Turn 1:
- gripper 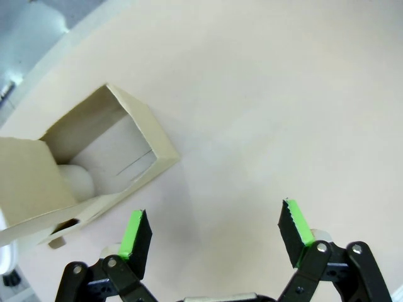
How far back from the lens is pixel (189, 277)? ~257mm
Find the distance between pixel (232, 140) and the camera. ~258mm
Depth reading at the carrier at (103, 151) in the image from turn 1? ~278mm
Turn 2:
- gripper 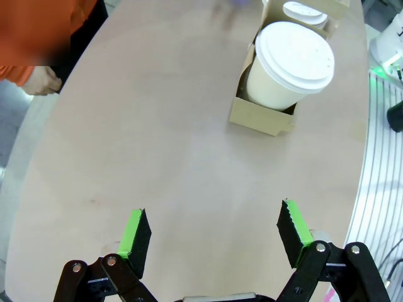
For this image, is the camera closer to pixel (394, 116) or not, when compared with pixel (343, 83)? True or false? False
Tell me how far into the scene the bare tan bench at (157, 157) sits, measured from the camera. ~370mm
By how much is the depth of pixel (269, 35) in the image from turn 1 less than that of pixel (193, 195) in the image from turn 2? 99mm
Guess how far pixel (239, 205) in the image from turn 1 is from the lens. ~254mm
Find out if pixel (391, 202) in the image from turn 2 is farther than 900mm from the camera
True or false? False
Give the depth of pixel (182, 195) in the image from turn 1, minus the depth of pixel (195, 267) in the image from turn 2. -66mm
